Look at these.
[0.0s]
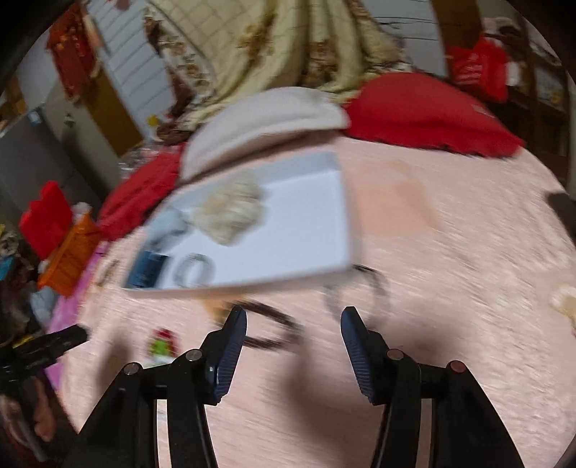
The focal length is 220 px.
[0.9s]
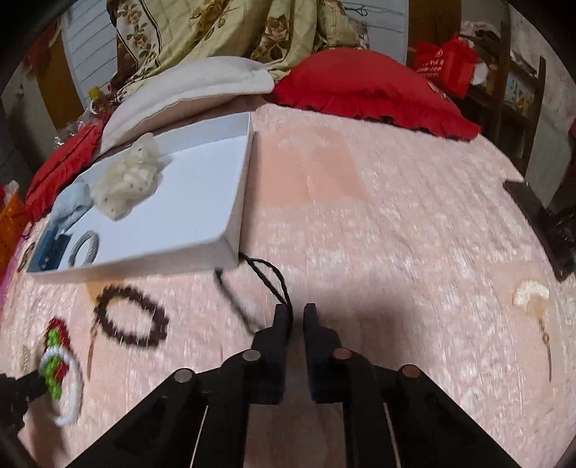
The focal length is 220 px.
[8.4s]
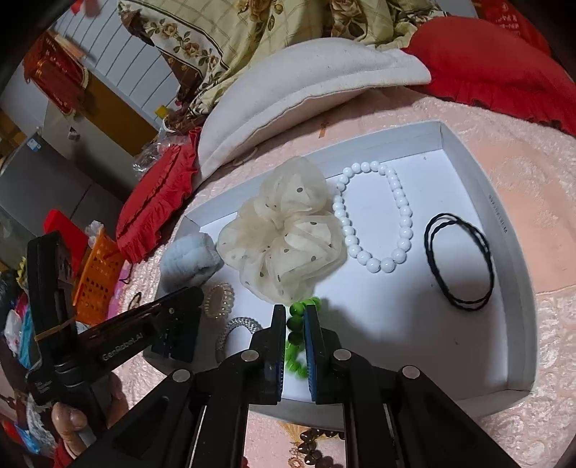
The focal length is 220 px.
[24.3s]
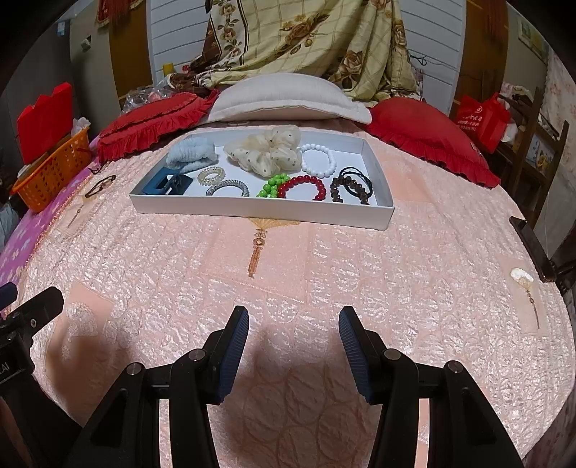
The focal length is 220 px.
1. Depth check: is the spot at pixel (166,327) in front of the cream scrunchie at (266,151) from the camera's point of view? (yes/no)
Yes
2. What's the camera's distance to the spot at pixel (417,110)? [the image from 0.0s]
28.4 cm
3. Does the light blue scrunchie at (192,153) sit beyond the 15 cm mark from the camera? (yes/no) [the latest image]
Yes
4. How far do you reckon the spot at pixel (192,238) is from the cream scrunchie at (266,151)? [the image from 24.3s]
16.5 cm
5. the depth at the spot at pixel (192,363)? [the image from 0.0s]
7.0 cm
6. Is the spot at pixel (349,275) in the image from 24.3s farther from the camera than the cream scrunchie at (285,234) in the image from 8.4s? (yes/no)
Yes
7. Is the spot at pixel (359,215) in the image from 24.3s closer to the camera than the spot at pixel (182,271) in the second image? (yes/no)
No
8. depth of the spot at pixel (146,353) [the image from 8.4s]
20.3 cm
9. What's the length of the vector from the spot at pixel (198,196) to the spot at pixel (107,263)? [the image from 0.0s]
32.1 cm
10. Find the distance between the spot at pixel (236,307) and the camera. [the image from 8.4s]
19.8 cm
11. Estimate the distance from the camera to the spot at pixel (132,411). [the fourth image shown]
4.4 cm
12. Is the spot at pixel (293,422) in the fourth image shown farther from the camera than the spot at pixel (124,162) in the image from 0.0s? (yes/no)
No
